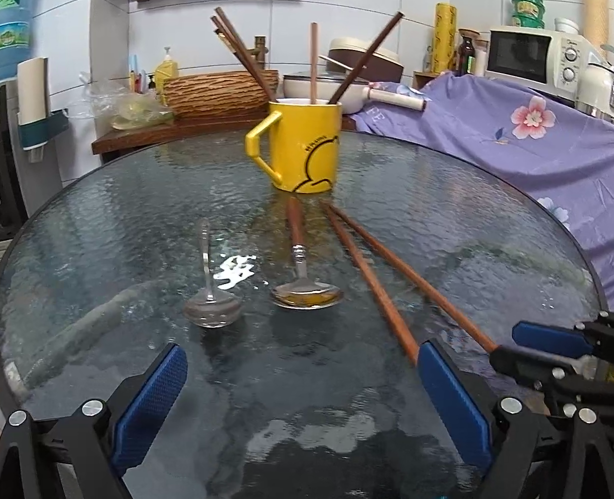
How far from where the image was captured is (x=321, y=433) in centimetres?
12.5

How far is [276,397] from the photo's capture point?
0.142 m

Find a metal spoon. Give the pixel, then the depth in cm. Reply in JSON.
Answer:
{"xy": [209, 296], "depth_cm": 19.9}

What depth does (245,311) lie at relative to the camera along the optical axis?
19.3 cm

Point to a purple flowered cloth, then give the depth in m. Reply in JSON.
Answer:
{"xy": [554, 160], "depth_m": 0.596}

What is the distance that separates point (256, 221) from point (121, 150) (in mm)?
725

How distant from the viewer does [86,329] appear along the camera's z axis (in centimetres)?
16.4

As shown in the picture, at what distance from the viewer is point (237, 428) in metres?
0.125

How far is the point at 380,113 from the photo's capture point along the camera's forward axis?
890 millimetres

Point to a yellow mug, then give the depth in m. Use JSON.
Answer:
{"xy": [302, 145], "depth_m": 0.326}

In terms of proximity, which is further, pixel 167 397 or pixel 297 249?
pixel 297 249

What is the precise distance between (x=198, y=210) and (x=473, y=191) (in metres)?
0.390

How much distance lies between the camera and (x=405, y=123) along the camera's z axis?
33.95 inches

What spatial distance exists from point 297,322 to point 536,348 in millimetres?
160

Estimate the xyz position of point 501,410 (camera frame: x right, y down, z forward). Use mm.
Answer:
(54, 44, 63)

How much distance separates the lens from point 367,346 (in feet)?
0.566

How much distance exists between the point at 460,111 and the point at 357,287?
3.346 ft

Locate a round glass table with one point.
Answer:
(478,200)

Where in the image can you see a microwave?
(534, 55)

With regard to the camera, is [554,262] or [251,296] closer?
[251,296]

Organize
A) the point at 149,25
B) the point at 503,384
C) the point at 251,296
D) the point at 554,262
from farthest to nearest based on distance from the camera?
the point at 149,25 → the point at 554,262 → the point at 251,296 → the point at 503,384

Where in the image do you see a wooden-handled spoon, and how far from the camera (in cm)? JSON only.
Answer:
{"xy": [301, 270], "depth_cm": 22.6}

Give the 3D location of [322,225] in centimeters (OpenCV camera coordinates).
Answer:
(1.5, -2.3, 29.5)
